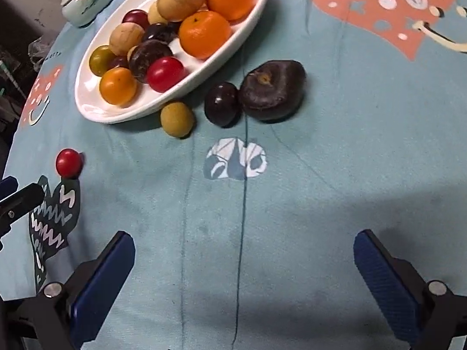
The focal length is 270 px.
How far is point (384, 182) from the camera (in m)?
0.137
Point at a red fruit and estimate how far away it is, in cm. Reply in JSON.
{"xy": [68, 163], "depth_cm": 23.7}
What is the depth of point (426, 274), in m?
0.108
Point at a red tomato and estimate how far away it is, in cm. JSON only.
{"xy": [166, 72], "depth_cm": 20.1}
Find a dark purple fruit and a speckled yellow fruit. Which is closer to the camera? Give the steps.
Dark purple fruit: at (271, 91), depth ≈ 16.6 cm
Speckled yellow fruit: at (175, 114), depth ≈ 19.0 cm
Depths: 16.6 < 19.0
Answer: dark purple fruit
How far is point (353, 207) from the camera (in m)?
0.139
